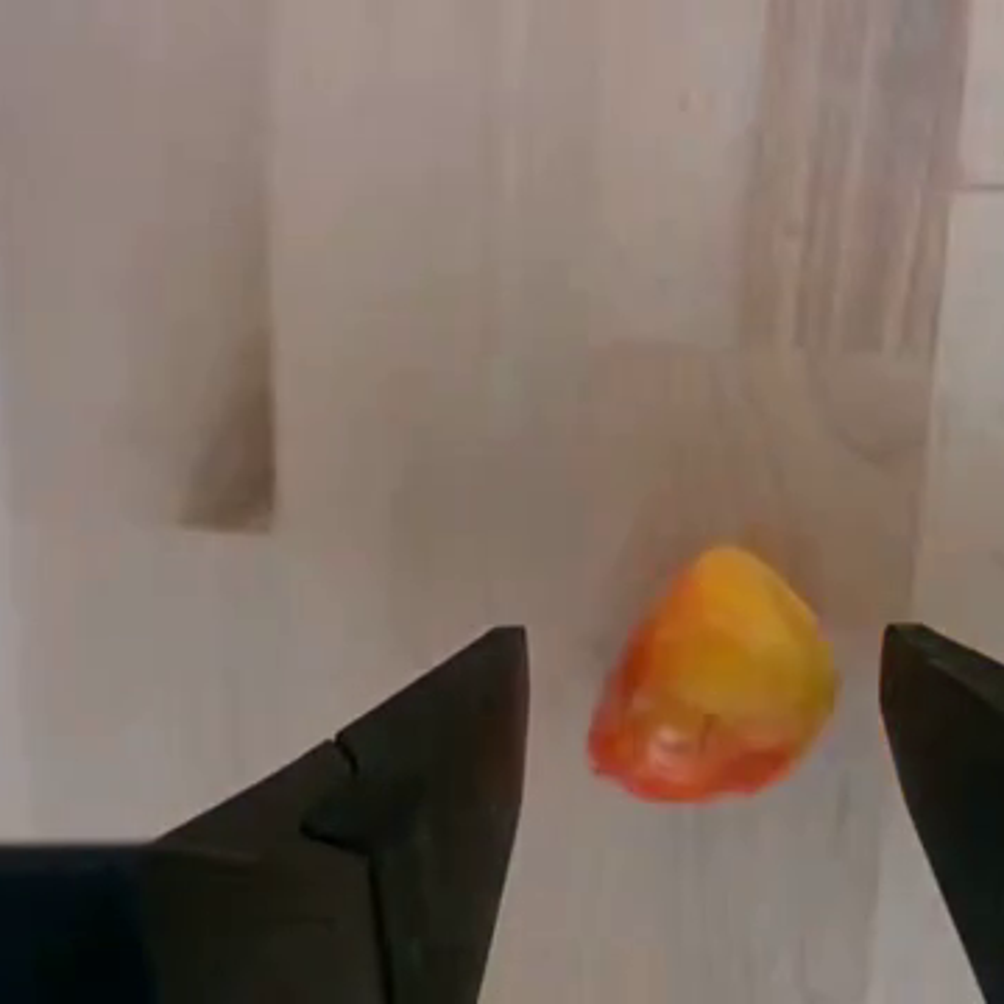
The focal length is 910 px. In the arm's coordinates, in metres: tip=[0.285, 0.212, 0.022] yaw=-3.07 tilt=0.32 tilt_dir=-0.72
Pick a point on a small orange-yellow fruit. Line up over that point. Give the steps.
Small orange-yellow fruit: pixel (715, 679)
Where the gripper would land: (703, 660)
Offset right in the image ≈ 0.002 m
Offset up in the image ≈ -0.001 m
Image right, in the arm's axes = (cos(yaw), sin(yaw)) = (cos(-3.07), sin(-3.07)) = (-0.997, -0.072)
Image up, in the arm's axes = (-sin(yaw), cos(yaw)) = (0.072, -0.997)
Move = offset right × image right + offset up × image up = 0.002 × (-0.997, -0.072) + (-0.001) × (0.072, -0.997) = (-0.002, 0.001) m
New position = tip + move = (0.285, 0.212) + (-0.002, 0.001) = (0.283, 0.213) m
Length of the move = √((-0.002)² + 0.001²) = 0.002 m
Lined up before moving (within 0.02 m)? 0.002 < 0.02, so yes
